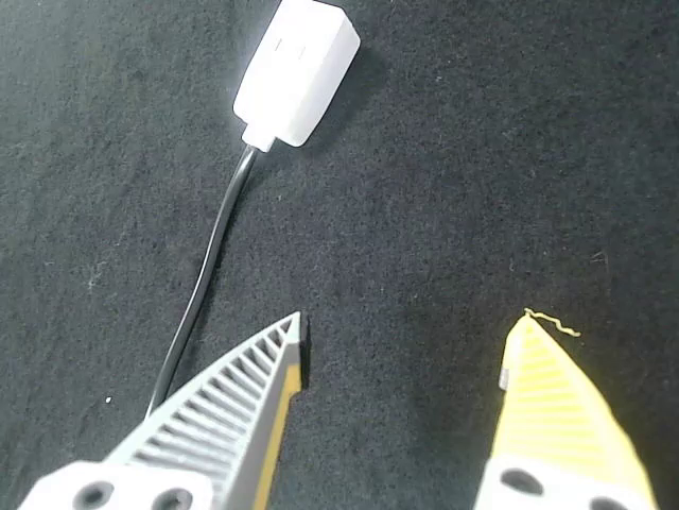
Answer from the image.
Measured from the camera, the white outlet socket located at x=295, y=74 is 18 cm away.
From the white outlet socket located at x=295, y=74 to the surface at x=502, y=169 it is 8 cm.
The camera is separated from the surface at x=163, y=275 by 20 cm.
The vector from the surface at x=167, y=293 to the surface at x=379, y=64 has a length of 13 cm.
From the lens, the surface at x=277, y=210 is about 19 cm away.
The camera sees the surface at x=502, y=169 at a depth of 16 cm.
